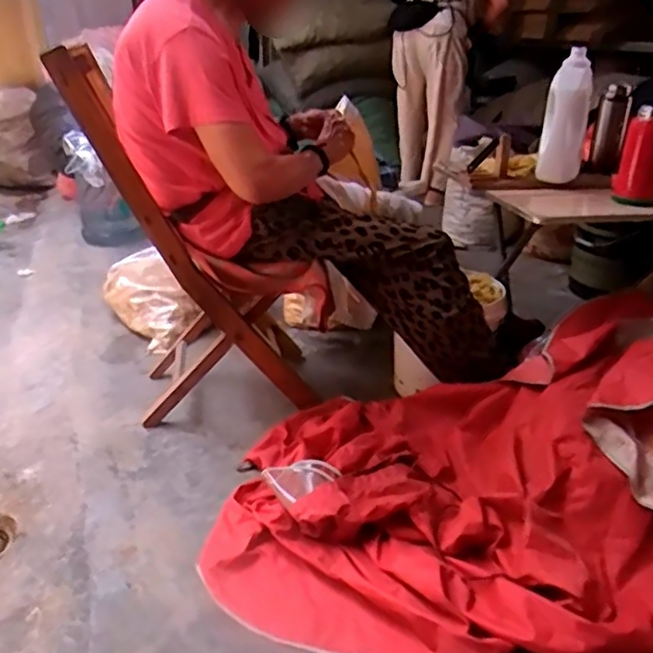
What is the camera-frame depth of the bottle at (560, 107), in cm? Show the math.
Opposite edges: (577, 46), (555, 184)
Actual size parallel to the image plane ≈ 29.1 cm
Apparent size = sqrt((577 - 555)^2 + (184 - 46)^2) = 140 px
Focal length ≈ 620 px
Depth = focal length * actual size / apparent size = 620 * 29.1 / 140 = 128.9 cm
